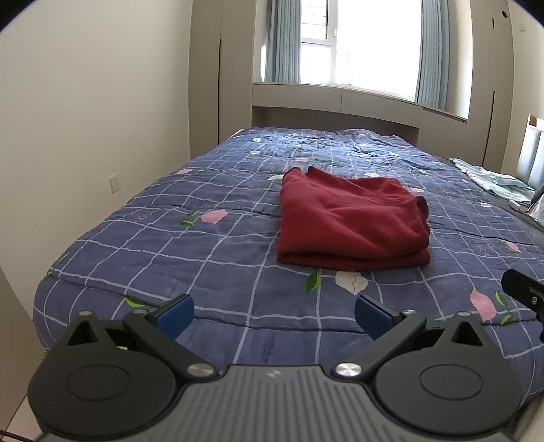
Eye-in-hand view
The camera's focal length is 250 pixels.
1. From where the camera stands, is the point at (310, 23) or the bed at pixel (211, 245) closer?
The bed at pixel (211, 245)
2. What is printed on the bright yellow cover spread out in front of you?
The cover in front of me is dark blue rather than bright yellow, and it has pale lines with pink and green leaf-like shapes.
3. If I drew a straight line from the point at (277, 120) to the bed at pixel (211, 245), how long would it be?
~2.00 m
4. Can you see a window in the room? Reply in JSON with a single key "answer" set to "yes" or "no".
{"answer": "yes"}
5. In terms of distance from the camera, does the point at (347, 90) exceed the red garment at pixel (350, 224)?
Yes
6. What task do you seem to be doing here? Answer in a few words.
Folding a garment
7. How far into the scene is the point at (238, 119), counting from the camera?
~1.87 m
